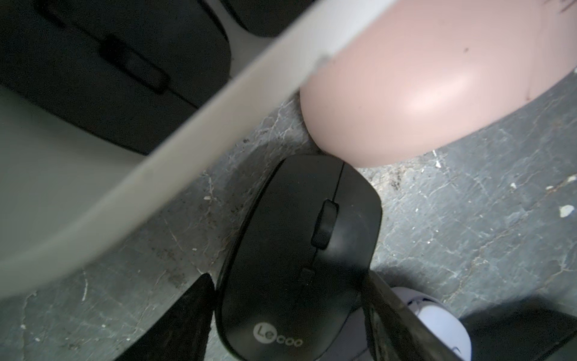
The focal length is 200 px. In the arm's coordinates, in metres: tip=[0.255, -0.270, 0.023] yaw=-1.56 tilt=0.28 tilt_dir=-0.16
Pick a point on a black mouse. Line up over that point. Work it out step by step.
Black mouse: at (300, 244)
Where the gripper would land: (288, 287)
Gap right in the image: about 0.004 m
Gap up in the image: about 0.027 m
Image right, in the arm's axes = (cos(yaw), sin(yaw)) = (cos(-1.56), sin(-1.56)) = (0.011, -1.000)
Image up, in the arm's axes = (-sin(yaw), cos(yaw)) = (1.000, 0.011)
Move = gap right * image right + gap up * image up = 0.004 * (0.011, -1.000) + 0.027 * (1.000, 0.011) = (0.027, -0.004) m
Goal = tip + move = (0.255, -0.270) + (0.027, -0.004) = (0.282, -0.274) m
Distance to move = sqrt(0.027^2 + (-0.004)^2) = 0.027 m
Lined up to begin with (within 0.02 m)? 0.027 >= 0.02, so no
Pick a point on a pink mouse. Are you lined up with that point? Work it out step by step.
Pink mouse: at (406, 93)
Where the gripper would land: (288, 287)
Gap right in the image: about 0.034 m
Gap up in the image: about 0.078 m
Image right, in the arm's axes = (cos(yaw), sin(yaw)) = (cos(-1.56), sin(-1.56)) = (0.011, -1.000)
Image up, in the arm's axes = (-sin(yaw), cos(yaw)) = (1.000, 0.011)
Move = gap right * image right + gap up * image up = 0.034 * (0.011, -1.000) + 0.078 * (1.000, 0.011) = (0.078, -0.033) m
Goal = tip + move = (0.255, -0.270) + (0.078, -0.033) = (0.333, -0.303) m
Distance to move = sqrt(0.078^2 + (-0.033)^2) = 0.085 m
Lined up (within 0.02 m)? 0.085 >= 0.02, so no
